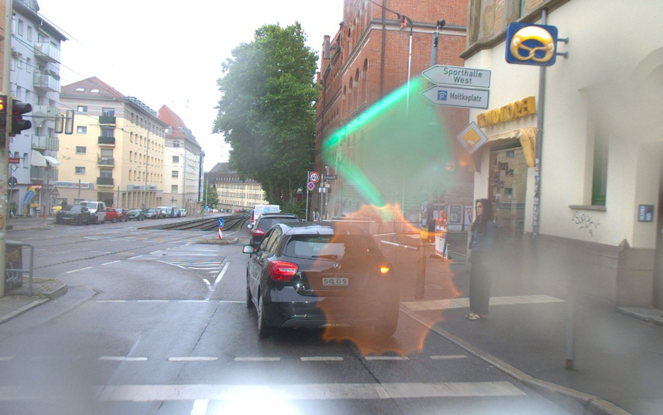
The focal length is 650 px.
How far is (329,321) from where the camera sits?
24.4ft

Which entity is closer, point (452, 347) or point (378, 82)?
point (452, 347)

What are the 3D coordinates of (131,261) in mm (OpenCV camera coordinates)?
(-6007, 1532, 19476)

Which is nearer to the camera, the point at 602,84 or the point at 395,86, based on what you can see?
the point at 602,84

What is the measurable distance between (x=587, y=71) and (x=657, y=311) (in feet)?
13.0

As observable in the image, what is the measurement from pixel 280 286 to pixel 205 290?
571 centimetres

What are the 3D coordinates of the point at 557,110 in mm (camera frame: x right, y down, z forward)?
(4184, -1708, 11921)

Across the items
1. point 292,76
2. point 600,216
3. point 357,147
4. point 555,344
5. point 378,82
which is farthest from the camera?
point 292,76

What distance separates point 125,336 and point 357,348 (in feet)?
9.65

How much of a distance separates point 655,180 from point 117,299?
29.3 ft

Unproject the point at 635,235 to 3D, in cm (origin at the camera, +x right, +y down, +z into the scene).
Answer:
(447, 39, 946)

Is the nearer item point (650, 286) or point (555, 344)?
point (555, 344)

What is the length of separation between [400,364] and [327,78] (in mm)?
72356

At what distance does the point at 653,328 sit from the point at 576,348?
2500mm

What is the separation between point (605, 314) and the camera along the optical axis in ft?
30.8

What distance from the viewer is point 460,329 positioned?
28.8ft

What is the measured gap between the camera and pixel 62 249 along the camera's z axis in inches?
908

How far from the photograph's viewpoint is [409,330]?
27.6 ft

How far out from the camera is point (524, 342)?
25.1 feet

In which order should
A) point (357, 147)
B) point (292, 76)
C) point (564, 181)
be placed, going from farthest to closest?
point (292, 76)
point (357, 147)
point (564, 181)

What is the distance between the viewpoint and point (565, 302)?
10.5 meters

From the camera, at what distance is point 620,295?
9.48 metres

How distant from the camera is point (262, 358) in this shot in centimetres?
740
